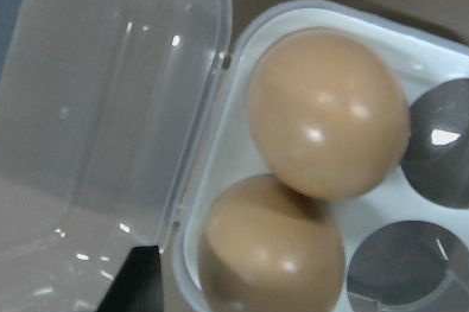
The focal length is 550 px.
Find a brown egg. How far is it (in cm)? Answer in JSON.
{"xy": [272, 254], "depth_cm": 13.2}
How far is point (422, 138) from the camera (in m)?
0.176
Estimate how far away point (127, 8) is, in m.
0.186
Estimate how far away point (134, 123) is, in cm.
19.2
